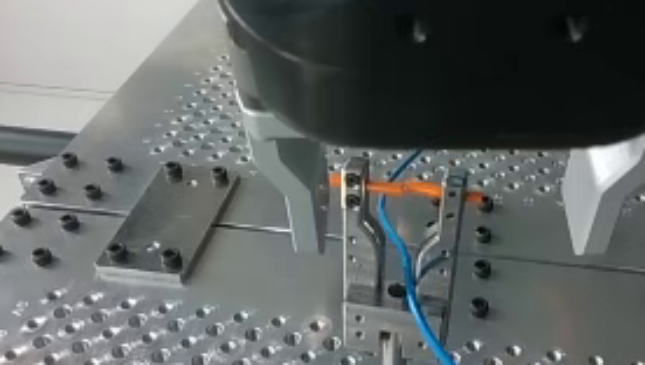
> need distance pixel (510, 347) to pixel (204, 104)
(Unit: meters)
Roughly 0.306 m in a straight line.
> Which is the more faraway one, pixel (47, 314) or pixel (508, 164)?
Pixel (508, 164) is the more distant one.
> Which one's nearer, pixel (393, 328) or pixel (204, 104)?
Pixel (393, 328) sits closer.
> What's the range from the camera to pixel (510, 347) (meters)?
Roughly 0.346 m from the viewpoint.
